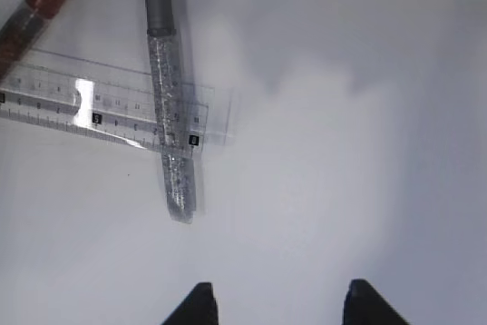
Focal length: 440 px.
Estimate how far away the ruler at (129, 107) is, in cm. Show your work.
Physical size ≈ 11.6 cm
Opposite edges: (5, 80), (227, 129)
Apparent size = √((227 − 5)² + (129 − 80)²) = 227 px
Distance = focal length × physical size ÷ apparent size = 440 × 11.6 ÷ 227 = 22.5 cm
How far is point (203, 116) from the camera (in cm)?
23.5
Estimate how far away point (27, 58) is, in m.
0.23
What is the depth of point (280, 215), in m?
0.25
